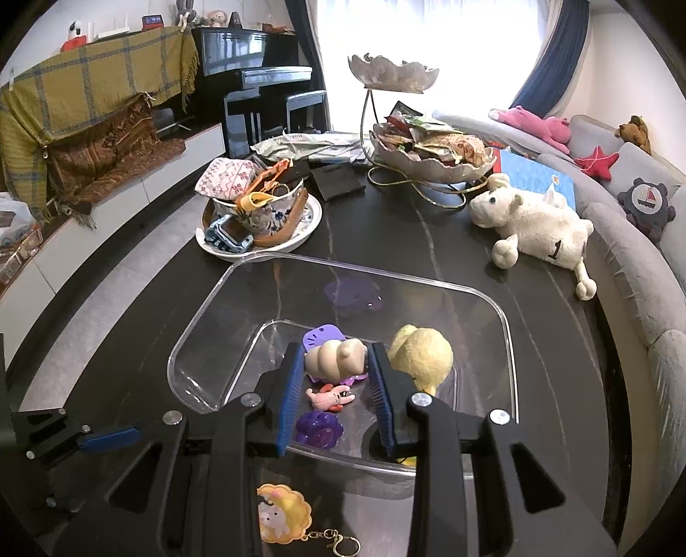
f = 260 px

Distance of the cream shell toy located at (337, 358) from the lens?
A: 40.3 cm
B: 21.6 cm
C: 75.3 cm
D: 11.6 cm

D

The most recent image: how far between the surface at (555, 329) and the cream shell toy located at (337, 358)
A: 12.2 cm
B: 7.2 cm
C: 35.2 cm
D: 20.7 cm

C

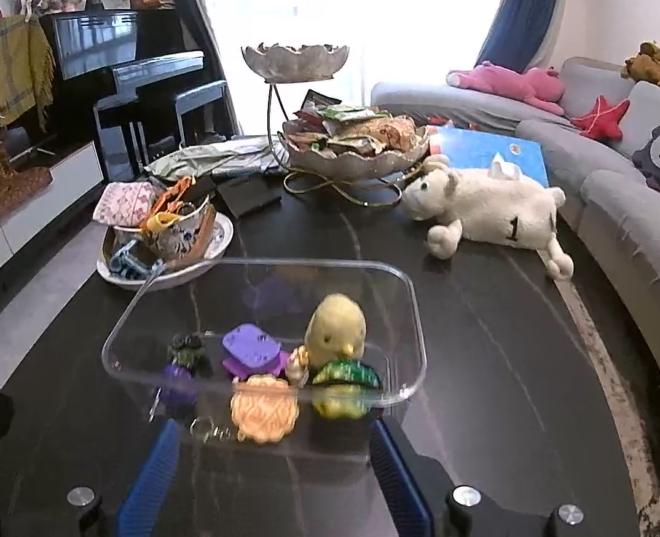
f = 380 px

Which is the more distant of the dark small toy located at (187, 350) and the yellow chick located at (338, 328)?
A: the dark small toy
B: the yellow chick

A

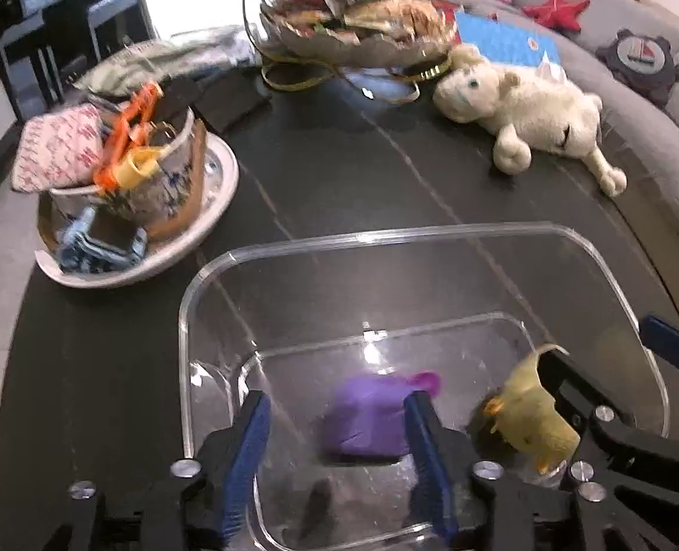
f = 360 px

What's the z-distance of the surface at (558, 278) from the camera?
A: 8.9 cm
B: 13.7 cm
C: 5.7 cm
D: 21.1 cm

D

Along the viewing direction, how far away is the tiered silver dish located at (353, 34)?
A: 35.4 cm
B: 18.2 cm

A

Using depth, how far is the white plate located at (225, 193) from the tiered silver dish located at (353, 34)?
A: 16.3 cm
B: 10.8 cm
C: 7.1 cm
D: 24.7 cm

D

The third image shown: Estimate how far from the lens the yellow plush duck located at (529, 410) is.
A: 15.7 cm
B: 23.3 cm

A

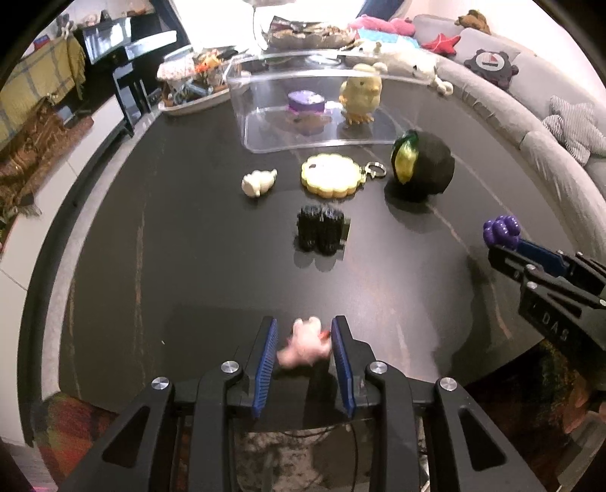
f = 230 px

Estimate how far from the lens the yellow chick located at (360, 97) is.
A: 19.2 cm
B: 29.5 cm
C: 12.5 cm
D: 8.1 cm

A

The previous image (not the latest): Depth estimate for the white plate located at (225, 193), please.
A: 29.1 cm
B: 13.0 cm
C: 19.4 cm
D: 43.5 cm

A

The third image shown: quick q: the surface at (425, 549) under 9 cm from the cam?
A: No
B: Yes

A

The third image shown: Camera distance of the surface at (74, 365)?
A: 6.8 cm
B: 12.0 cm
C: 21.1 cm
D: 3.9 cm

C

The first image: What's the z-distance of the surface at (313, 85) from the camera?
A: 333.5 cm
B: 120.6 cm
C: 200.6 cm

C

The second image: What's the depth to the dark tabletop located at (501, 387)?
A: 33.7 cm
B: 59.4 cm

A

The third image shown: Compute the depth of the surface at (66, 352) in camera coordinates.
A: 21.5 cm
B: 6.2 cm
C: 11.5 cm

A

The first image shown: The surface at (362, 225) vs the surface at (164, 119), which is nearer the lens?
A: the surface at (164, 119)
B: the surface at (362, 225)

B

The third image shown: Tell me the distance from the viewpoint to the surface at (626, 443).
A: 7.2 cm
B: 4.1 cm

A

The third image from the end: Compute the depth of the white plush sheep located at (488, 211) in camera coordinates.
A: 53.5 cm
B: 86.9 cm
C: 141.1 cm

A

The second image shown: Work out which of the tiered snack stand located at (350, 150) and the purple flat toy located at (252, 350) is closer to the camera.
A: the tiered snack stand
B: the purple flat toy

B

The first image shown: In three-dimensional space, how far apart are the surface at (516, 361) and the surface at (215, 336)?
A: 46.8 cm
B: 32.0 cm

B

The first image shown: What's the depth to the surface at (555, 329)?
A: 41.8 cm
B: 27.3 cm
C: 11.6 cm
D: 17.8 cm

B

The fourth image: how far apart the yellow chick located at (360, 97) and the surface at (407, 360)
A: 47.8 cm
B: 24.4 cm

B

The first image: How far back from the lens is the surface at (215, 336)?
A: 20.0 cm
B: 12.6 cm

A

